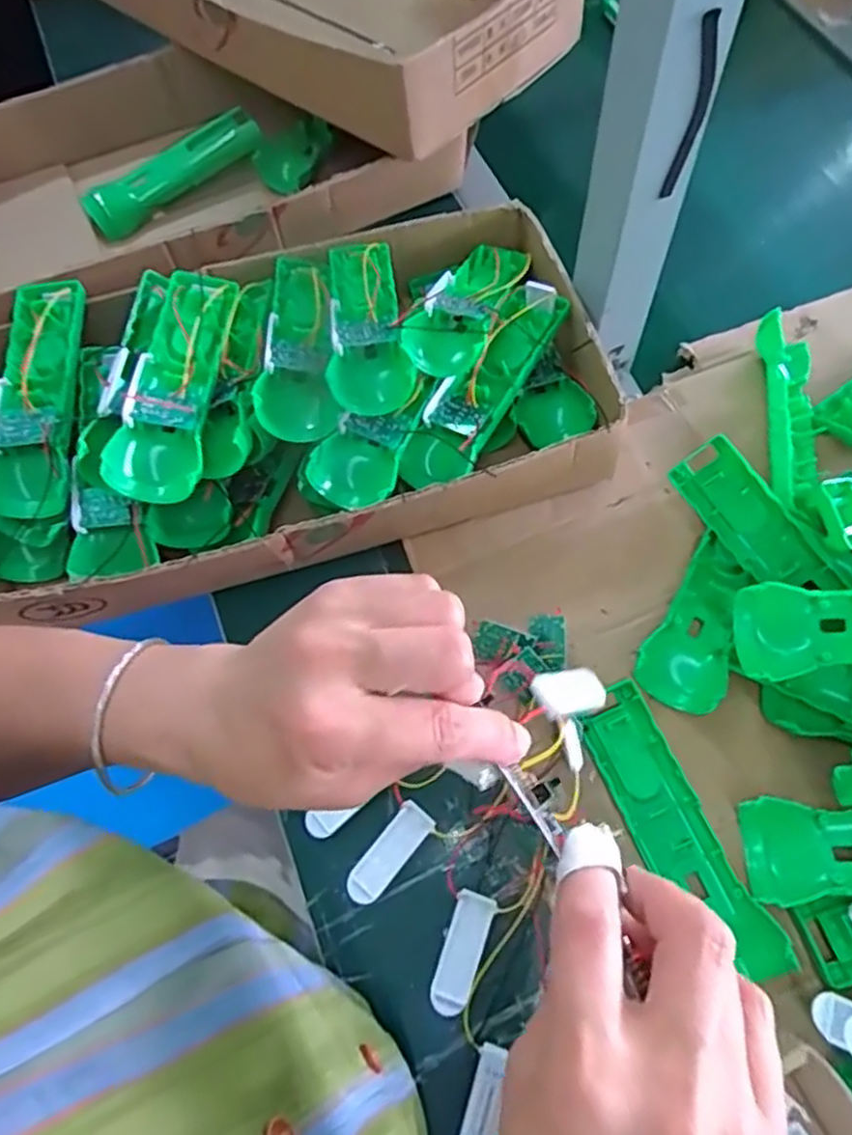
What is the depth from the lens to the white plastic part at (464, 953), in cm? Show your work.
Edges: (481, 894), (441, 1015)
Actual size parallel to the image plane ≈ 6.9 cm
Apparent size = √((481 − 441)² + (1015 − 894)²) = 127 px
Focal length ≈ 730 px
Distance from the camera = focal length × actual size ÷ apparent size = 730 × 6.9 ÷ 127 = 39.7 cm
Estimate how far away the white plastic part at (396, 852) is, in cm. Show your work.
Edges: (423, 810), (351, 899)
Actual size parallel to the image plane ≈ 6.5 cm
Apparent size = √((423 − 351)² + (899 − 810)²) = 114 px
Distance from the camera = focal length × actual size ÷ apparent size = 730 × 6.5 ÷ 114 = 41.6 cm
